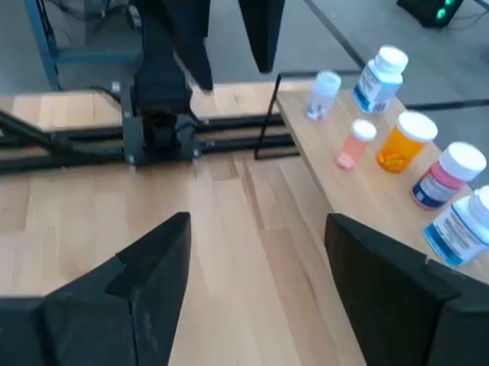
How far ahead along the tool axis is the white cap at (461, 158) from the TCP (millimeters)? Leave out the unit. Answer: 235
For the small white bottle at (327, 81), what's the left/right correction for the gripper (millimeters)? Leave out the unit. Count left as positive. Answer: -123
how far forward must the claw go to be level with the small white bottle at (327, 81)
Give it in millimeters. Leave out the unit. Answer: 364
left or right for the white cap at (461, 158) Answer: right
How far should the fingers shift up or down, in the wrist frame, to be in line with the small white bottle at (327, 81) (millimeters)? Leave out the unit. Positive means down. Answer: -11
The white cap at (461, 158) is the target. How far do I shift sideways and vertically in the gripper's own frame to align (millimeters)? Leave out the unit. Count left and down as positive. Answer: (-233, 53)
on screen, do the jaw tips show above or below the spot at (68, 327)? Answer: above
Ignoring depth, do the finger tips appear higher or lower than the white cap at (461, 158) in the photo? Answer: lower
